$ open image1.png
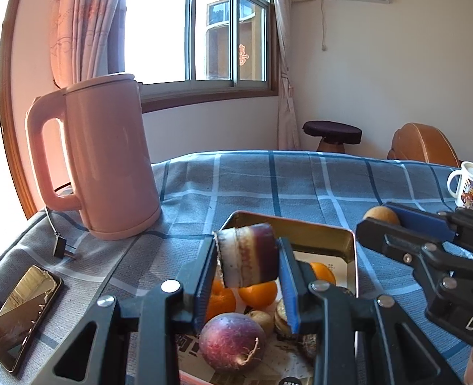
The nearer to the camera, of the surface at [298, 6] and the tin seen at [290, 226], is the tin seen at [290, 226].
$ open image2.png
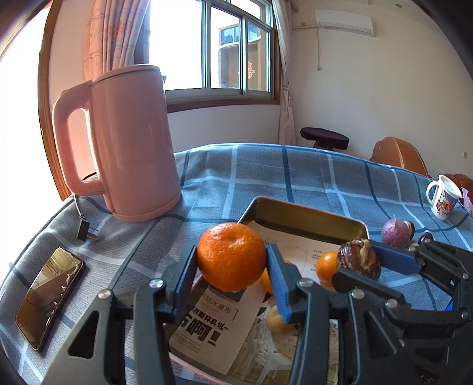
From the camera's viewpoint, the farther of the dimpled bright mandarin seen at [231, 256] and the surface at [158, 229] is the surface at [158, 229].
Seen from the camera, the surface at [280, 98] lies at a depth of 1992 mm.
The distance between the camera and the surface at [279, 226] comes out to 242 mm.
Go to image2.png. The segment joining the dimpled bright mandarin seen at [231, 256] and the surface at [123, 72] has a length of 239 mm.
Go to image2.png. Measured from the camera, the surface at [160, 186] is 263 mm away.
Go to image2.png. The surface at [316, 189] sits 314 mm from the camera.
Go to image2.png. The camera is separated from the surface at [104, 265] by 176 mm.
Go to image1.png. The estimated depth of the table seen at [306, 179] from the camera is 396 mm.
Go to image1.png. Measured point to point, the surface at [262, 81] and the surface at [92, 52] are 1767 mm apart.
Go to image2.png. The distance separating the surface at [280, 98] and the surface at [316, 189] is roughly 2191 mm.
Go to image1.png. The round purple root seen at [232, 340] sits 122 mm from the camera.
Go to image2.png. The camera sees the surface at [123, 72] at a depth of 150 mm.
